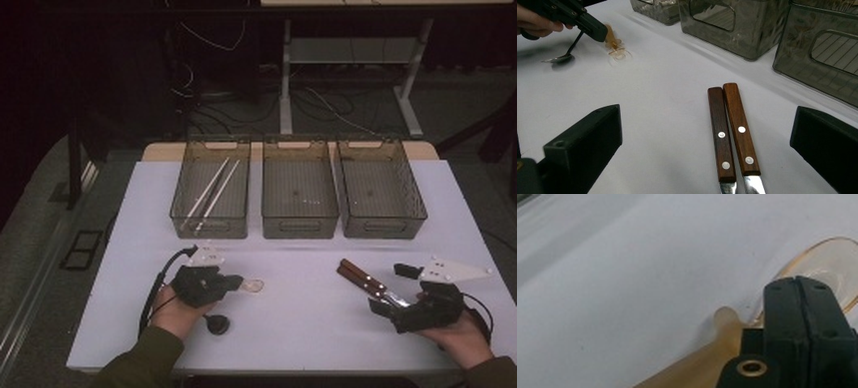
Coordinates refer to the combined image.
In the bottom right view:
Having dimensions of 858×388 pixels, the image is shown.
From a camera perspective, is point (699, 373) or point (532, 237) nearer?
point (699, 373)

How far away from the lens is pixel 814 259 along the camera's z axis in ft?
0.480

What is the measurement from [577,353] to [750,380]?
0.084 m

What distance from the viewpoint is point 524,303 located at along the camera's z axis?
0.471ft

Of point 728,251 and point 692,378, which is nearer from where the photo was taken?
point 692,378

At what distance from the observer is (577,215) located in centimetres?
16.2

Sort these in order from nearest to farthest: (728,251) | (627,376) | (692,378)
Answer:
(692,378) < (627,376) < (728,251)

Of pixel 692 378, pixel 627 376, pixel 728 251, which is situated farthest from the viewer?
pixel 728 251

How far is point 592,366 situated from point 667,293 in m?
0.036

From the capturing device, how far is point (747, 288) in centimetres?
14.1

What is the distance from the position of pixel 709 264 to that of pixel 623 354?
0.153 ft

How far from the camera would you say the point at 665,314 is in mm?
139

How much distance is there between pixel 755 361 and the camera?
7.0cm

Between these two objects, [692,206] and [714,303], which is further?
[692,206]

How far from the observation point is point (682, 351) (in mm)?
131

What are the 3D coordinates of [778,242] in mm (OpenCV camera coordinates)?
(38, -20, 151)

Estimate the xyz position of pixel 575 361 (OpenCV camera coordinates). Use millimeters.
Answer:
(-36, 23, 132)

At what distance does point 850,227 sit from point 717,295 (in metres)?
0.068

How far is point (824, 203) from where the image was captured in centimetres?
16.0

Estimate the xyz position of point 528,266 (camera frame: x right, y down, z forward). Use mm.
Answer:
(-58, -9, 151)

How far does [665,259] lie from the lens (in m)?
0.150

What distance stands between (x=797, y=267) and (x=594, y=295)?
7.8cm
